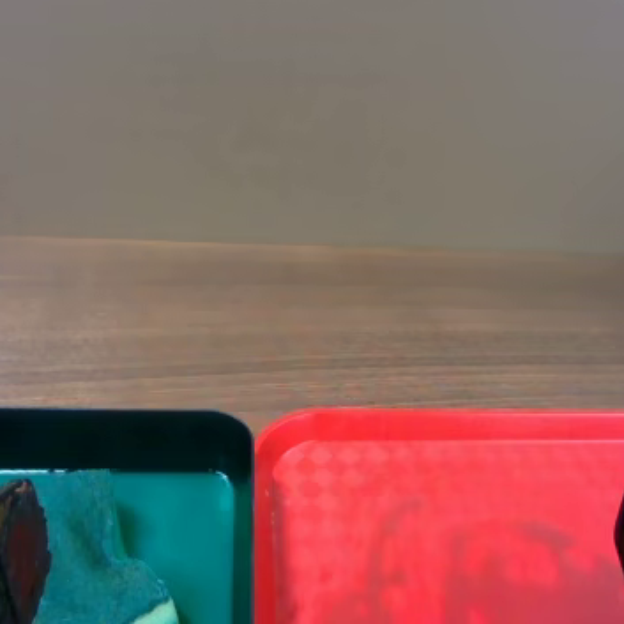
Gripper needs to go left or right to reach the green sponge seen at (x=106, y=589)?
left
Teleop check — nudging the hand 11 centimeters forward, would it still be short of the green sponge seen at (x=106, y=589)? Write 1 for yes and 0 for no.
0
